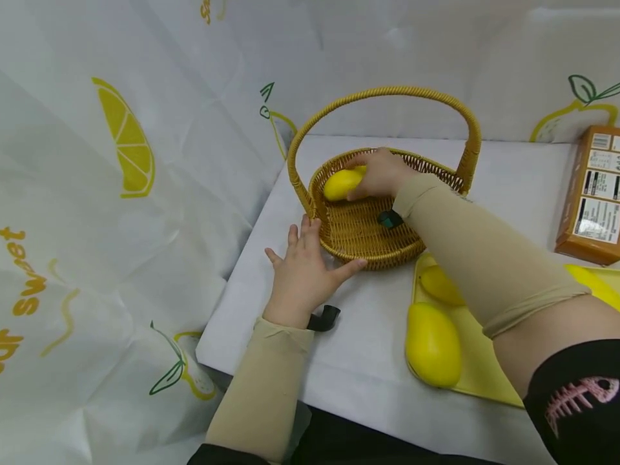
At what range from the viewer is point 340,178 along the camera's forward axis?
0.572 metres

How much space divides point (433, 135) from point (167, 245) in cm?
56.8

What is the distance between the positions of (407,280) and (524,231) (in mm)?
213

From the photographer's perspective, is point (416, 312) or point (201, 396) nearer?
point (416, 312)

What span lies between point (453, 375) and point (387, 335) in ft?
0.336

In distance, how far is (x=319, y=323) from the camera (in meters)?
0.453

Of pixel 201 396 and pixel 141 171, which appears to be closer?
pixel 141 171

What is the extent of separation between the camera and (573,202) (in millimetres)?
486

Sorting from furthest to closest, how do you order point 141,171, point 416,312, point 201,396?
point 201,396 → point 416,312 → point 141,171

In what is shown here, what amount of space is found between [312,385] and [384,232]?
301 millimetres

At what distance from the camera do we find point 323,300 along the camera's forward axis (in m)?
0.427

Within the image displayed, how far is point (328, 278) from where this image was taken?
434 millimetres

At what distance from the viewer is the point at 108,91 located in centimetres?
27.6

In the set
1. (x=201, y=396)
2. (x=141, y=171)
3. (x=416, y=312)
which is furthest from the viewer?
(x=201, y=396)

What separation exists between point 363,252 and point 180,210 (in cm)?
30.9

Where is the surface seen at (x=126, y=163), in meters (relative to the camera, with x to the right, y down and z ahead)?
(-0.187, -0.077, 0.299)

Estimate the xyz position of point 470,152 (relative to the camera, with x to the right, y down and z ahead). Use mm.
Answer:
(217, -120, 419)

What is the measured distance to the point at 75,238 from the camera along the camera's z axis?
0.268 metres

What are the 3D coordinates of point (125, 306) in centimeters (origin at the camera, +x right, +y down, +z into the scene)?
(-22.5, 10.0, 35.8)

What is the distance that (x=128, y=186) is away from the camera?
307mm

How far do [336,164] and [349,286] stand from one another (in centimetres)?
25.6

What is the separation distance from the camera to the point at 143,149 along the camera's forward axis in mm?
325
